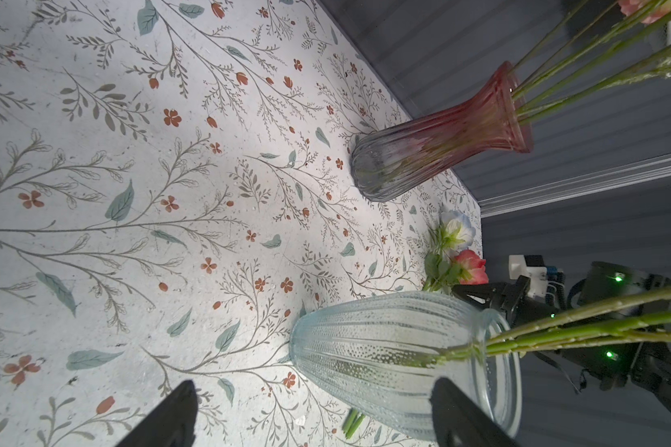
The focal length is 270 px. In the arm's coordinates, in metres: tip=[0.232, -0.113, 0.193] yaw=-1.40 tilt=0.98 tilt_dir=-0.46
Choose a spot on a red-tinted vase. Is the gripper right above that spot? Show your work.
Red-tinted vase: pixel (399, 156)
Spot straight below the gripper: (164, 353)
Error right in the image ≈ 0.242 m
Error up in the image ≈ 0.226 m
Image right, in the arm's axes = (cos(yaw), sin(yaw)) = (cos(-1.40), sin(-1.40)) = (0.170, -0.985)
Image up, in the arm's axes = (-sin(yaw), cos(yaw)) = (0.985, 0.170)
Move = error right × image right + error up × image up = 0.242 × (0.170, -0.985) + 0.226 × (0.985, 0.170) = (0.264, -0.200) m
New position = tip + move = (0.232, -0.113) + (0.264, -0.200) = (0.496, -0.313) m
Distance to move = √(0.264² + (-0.200)²) = 0.331 m
Lined up (within 0.02 m)? 0.331 ≥ 0.02, so no
